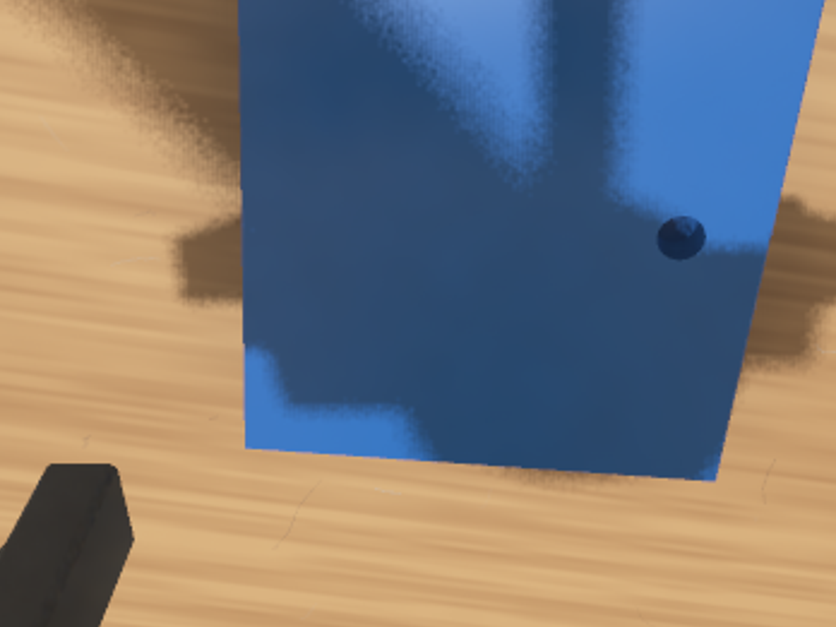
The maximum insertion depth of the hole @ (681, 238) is 8 mm.
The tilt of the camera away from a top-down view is 30 degrees.
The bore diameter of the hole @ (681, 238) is 9 mm.
